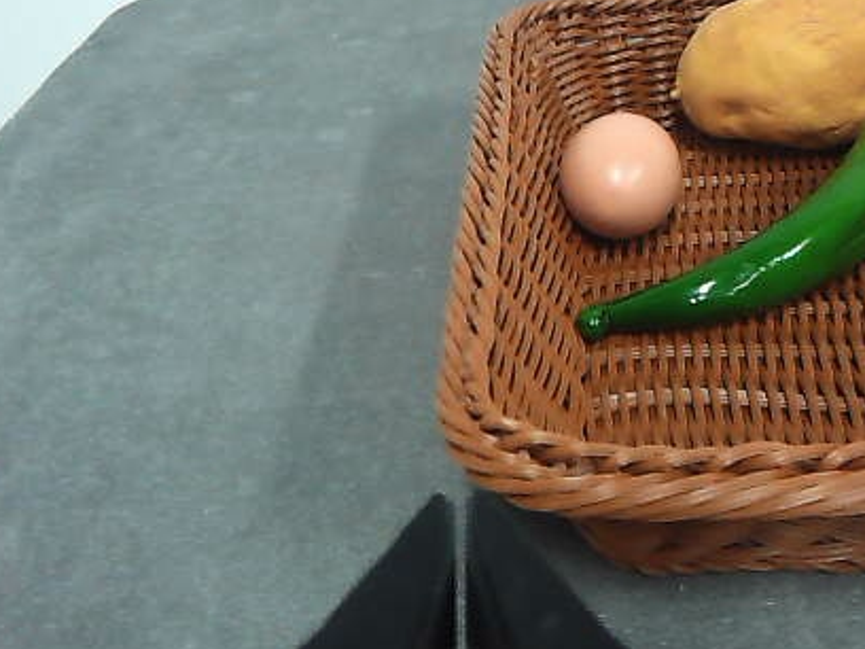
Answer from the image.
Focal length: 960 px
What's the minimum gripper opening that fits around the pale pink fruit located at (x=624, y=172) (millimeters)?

It's about 42 mm across.

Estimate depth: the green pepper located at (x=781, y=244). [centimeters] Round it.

Depth: 30 cm.

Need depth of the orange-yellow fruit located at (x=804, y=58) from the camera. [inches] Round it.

Around 14 in.

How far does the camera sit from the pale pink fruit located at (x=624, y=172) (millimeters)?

Roughly 330 mm from the viewpoint.

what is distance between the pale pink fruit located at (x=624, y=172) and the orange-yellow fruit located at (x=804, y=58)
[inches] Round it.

About 3 in, straight-line.

